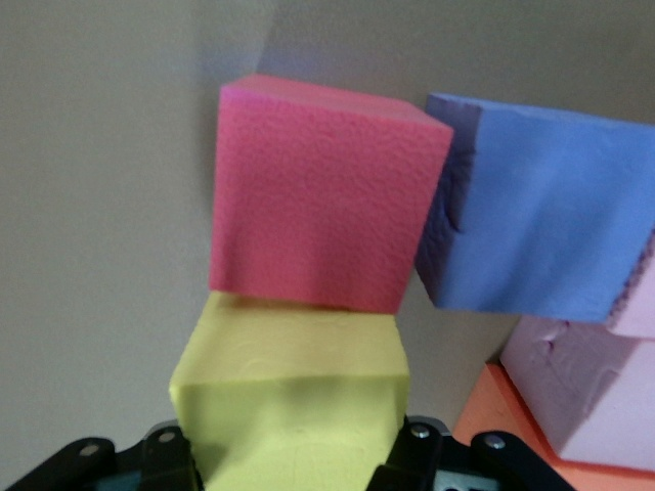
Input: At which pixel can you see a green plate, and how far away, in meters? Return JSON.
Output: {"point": null, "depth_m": null}
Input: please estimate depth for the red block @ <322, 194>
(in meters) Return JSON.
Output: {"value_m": 0.105}
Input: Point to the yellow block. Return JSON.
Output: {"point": [293, 399]}
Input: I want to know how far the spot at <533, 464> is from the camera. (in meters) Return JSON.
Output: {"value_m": 0.096}
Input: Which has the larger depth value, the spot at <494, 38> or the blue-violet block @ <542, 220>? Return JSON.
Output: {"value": "spot at <494, 38>"}
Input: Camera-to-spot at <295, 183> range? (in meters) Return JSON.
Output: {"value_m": 0.104}
